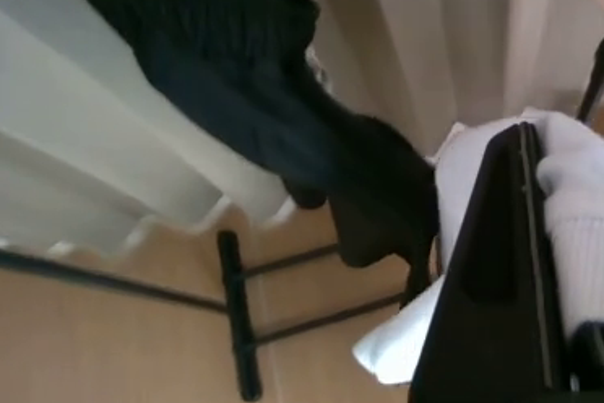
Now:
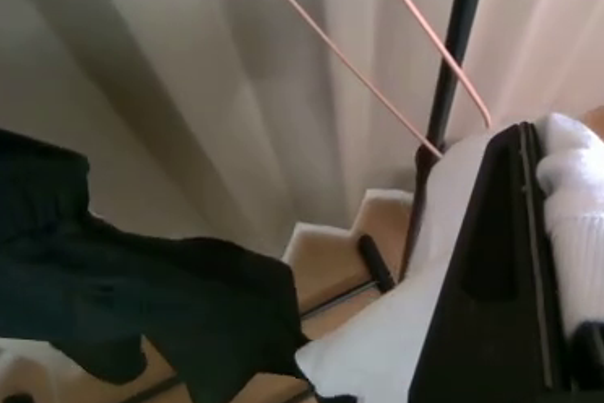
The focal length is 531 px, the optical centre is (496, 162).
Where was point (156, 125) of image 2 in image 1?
[353, 3]
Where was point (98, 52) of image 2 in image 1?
out of view
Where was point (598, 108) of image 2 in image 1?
out of view
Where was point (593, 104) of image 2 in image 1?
out of view
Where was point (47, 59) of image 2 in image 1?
out of view
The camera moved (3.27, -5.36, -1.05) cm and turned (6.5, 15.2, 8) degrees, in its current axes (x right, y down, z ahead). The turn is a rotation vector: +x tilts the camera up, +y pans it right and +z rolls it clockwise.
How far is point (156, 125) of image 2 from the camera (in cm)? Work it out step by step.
In image 1: (353, 3)
Lens distortion: small
With the camera's turn undone = (353, 3) rotated by (-6.5, -15.2, -8) degrees = (173, 85)
Parallax in y = 85 - 125 = -40 px
Pixels from centre = 85 - 162 = -77 px
Depth = (focal length * move down - pixels from centre * move ahead) / parallax = (531 * (-5.36) - (-77) * (-1.05)) / (-40) = (-2846.16 - 80.85) / (-40) = -2927.01 / (-40) = 73.2 cm
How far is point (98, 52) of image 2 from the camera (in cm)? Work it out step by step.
In image 1: out of view, so can't triangulate
Depth by eye ~ 58.0 cm
